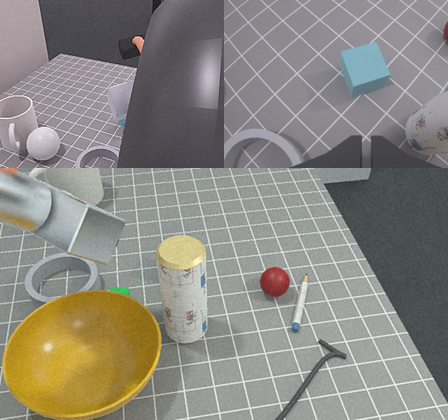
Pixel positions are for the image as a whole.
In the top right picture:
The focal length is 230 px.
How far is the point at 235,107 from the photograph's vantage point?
0.240 meters

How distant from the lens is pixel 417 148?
0.207 metres

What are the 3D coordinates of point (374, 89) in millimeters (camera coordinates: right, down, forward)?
(42, 6, 241)

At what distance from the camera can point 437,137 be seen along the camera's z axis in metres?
0.154

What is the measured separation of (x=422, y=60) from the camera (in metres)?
0.257

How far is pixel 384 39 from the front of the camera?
0.877ft

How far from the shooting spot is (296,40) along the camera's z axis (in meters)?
0.267

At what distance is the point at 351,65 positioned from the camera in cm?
21.4

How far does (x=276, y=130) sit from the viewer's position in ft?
0.762

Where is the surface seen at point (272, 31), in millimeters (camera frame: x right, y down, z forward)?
(-81, -64, 272)

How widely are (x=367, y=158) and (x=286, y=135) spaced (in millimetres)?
87
